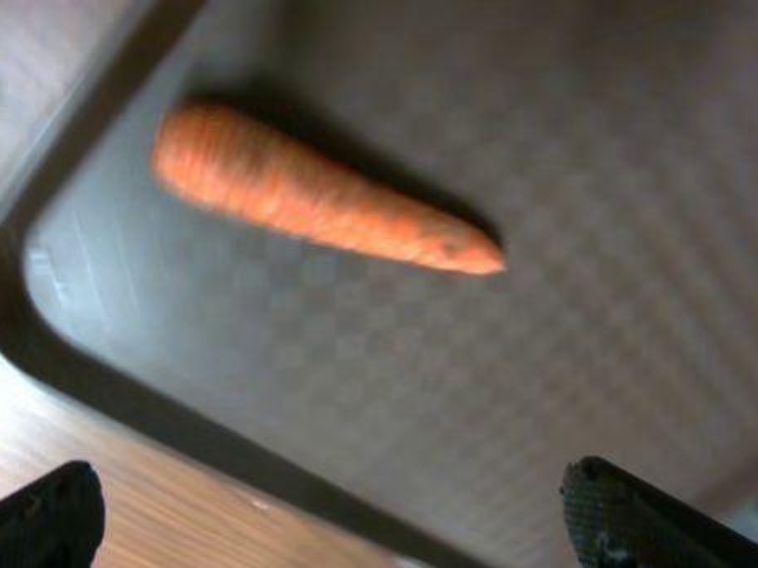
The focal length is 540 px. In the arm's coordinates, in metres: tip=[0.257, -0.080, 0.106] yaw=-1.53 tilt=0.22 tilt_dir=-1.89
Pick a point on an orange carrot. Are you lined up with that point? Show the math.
Orange carrot: at (253, 175)
Going straight down, the gripper lands at: (261, 231)
Gap right in the picture ≈ -0.003 m
Gap up in the picture ≈ 0.028 m
Picture right, in the arm's axes = (cos(yaw), sin(yaw)) = (cos(-1.53), sin(-1.53)) = (0.041, -0.999)
Picture up, in the arm's axes = (-sin(yaw), cos(yaw)) = (0.999, 0.041)
Move = gap right × picture right + gap up × picture up = -0.003 × (0.041, -0.999) + 0.028 × (0.999, 0.041) = (0.028, 0.004) m
New position = tip + move = (0.257, -0.080) + (0.028, 0.004) = (0.285, -0.076) m
Length of the move = √(0.028² + 0.004²) = 0.028 m
Lined up (within 0.02 m)? 0.028 ≥ 0.02, so no
